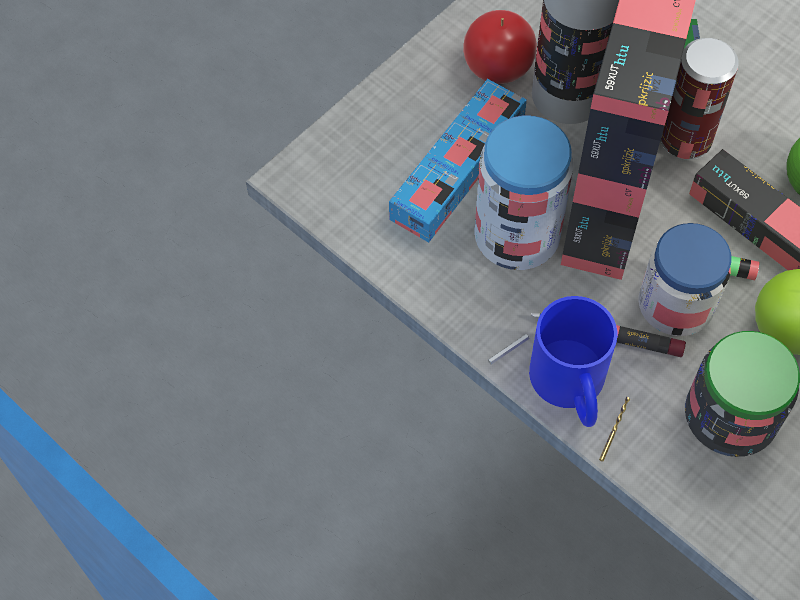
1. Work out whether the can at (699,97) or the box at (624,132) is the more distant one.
As for the can at (699,97) and the box at (624,132), the farther away is the can.
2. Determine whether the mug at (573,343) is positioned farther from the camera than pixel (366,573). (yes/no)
no
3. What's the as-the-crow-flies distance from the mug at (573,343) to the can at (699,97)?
The distance from the mug at (573,343) to the can at (699,97) is 0.26 m.
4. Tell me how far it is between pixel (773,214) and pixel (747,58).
The Euclidean distance from pixel (773,214) to pixel (747,58) measures 0.22 m.
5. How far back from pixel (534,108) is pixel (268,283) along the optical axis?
Relative to pixel (534,108), pixel (268,283) is further back by 0.92 m.
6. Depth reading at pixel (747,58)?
Looking through the camera, pixel (747,58) is about 1.44 m away.
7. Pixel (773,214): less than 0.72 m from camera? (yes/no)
no
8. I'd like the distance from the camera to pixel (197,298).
Pixel (197,298) has a depth from the camera of 2.32 m.
